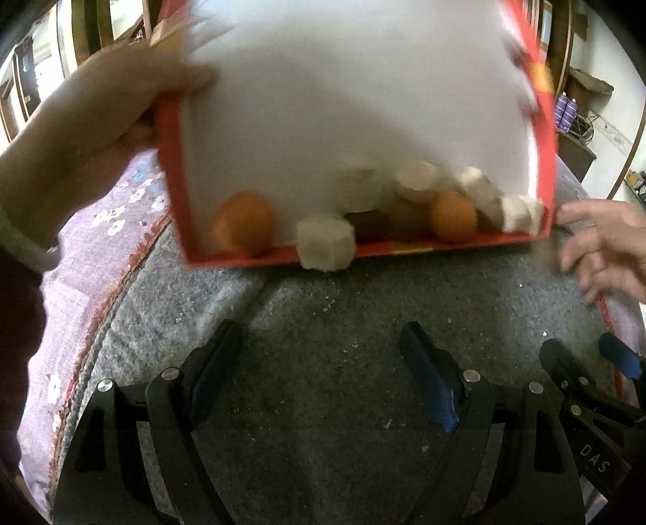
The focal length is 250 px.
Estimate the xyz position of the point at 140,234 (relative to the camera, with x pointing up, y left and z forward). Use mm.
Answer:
(25, 151, 169)

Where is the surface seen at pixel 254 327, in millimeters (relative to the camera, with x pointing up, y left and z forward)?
(-32, 33, 120)

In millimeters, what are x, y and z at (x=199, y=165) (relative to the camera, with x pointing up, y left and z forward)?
(52, 64, 114)

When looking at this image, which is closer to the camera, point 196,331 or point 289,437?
point 289,437

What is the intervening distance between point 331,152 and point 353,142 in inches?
0.49

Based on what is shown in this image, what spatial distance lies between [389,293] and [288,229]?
65 millimetres

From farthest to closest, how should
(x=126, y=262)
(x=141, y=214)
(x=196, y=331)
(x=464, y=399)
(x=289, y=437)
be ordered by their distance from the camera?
(x=141, y=214) → (x=126, y=262) → (x=196, y=331) → (x=289, y=437) → (x=464, y=399)

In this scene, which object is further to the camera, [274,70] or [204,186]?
[204,186]

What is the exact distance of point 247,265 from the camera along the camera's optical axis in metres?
0.136

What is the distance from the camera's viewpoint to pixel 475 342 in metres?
0.113

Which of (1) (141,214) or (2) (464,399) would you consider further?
(1) (141,214)

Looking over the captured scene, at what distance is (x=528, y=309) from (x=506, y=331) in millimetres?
31

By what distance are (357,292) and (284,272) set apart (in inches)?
1.69

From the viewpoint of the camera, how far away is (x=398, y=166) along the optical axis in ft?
0.404

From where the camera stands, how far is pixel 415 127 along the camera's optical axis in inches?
4.50

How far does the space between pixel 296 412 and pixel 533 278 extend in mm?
185

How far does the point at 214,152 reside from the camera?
112 mm

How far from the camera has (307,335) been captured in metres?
0.118

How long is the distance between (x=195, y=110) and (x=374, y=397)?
167mm

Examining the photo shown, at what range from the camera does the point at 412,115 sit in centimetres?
11.1

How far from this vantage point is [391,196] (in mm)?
128

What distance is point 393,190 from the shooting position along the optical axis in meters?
0.127

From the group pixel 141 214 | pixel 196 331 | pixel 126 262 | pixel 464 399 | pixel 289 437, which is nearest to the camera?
pixel 464 399
